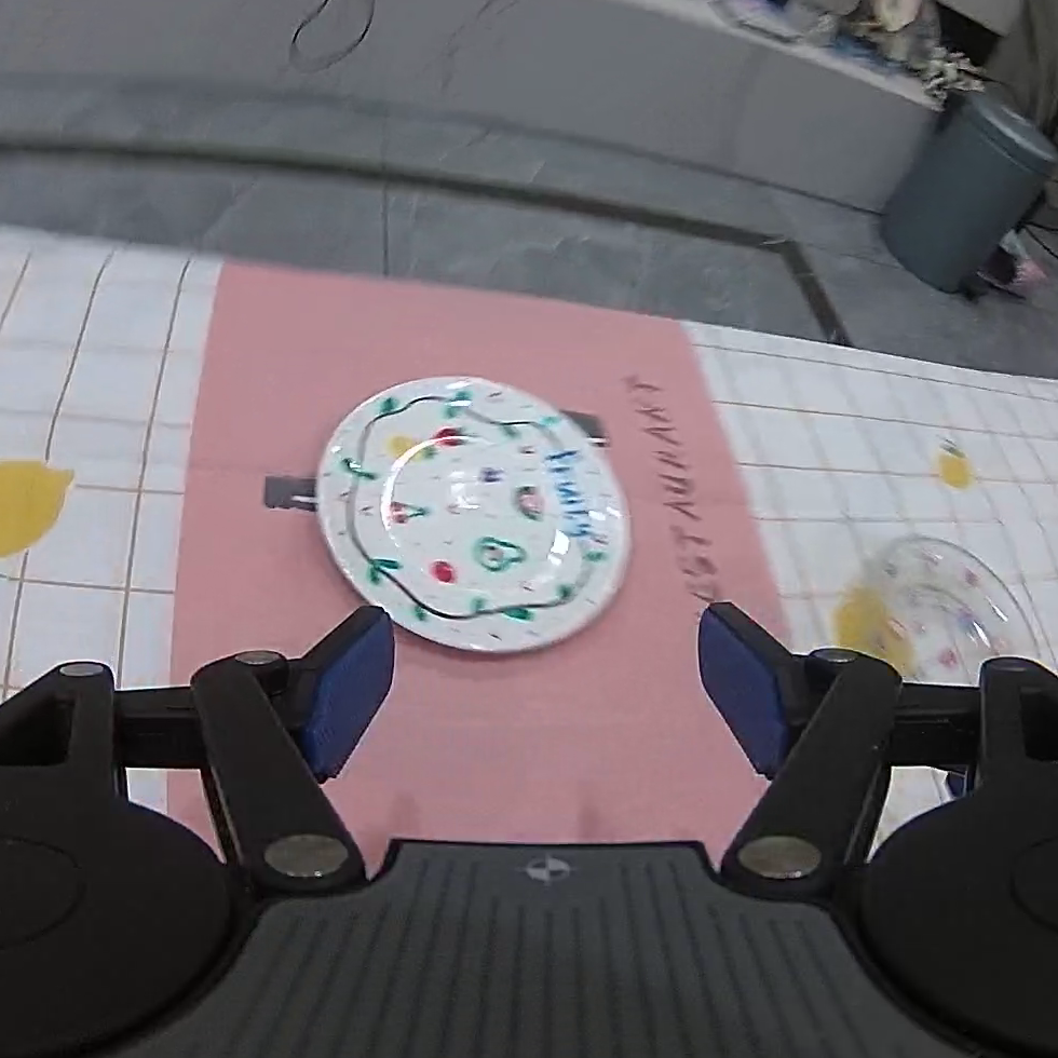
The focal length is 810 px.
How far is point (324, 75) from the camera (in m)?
1.206
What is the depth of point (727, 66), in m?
1.310
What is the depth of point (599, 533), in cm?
36.8
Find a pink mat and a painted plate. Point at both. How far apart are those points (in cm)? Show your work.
Pink mat: pixel (457, 714), depth: about 30.2 cm
Painted plate: pixel (475, 514), depth: about 35.7 cm
Difference in the image plane: about 7.4 cm
Depth difference = 35.7 - 30.2 = 5.5 cm
Straight-line distance = sqrt(difference in the image plane^2 + depth difference^2) = sqrt(7.4^2 + 5.5^2) = 9.2 cm
